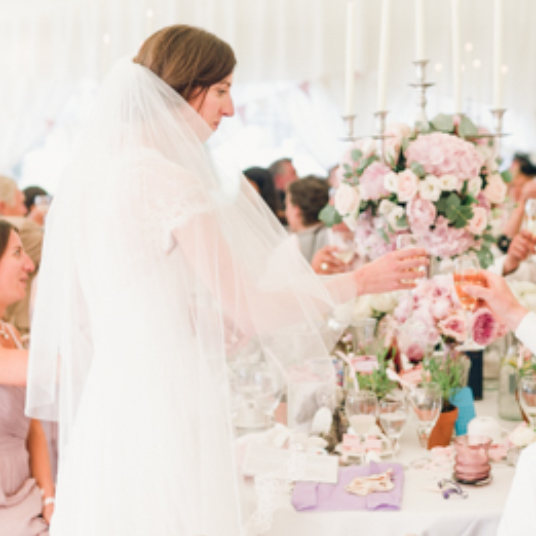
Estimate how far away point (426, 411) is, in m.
2.385
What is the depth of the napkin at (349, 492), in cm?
212.7
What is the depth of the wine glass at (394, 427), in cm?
240.2
